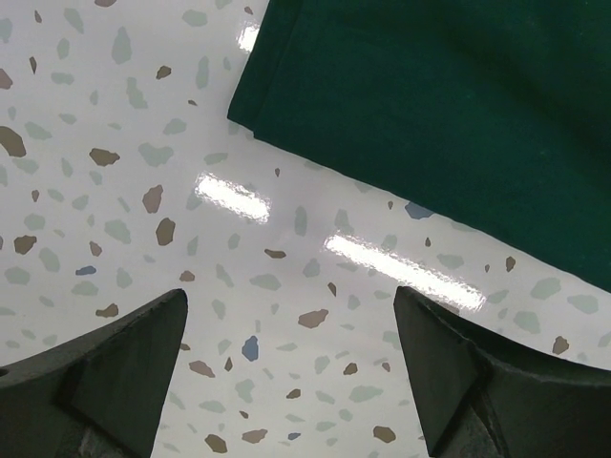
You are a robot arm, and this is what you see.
Does reaching the green cloth at column 468, row 107 mean moving the hand left or right?
=> right
How far forward, along the gripper's axis, is the green cloth at column 468, row 107 from the tips of the jaws, in centimeters?
=> 11
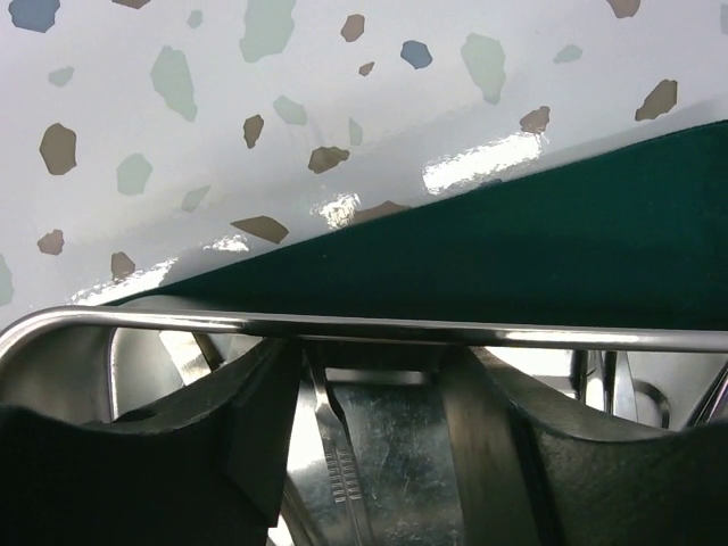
Does reaching the green cloth at column 612, row 239 mean moving the hand left or right?
=> right
How far forward, along the gripper's axis, is the green cloth at column 612, row 239 from the tips of the jaws, in centimeters?
=> 2
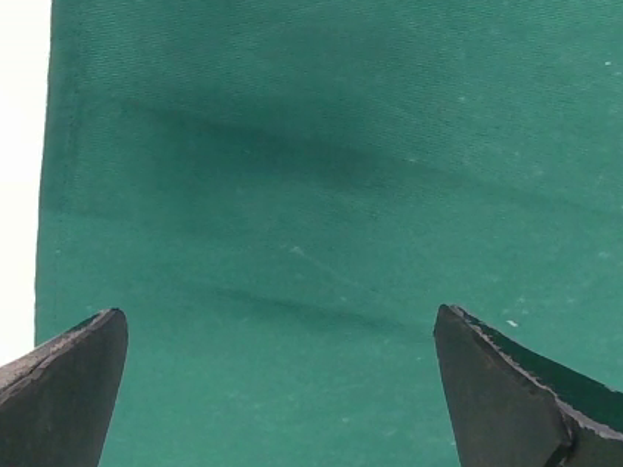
Does reaching the green cloth at column 360, row 95 mean moving the hand left or right?
=> right
How far forward, along the gripper's axis, is the green cloth at column 360, row 95 from the tips of the jaws, in centimeters?
=> 5
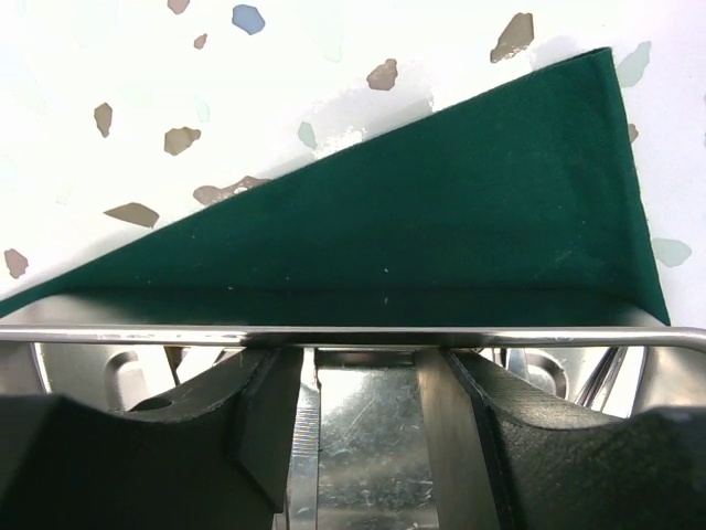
Does reaching the green cloth at column 505, row 192 mean moving the hand left or right?
=> right
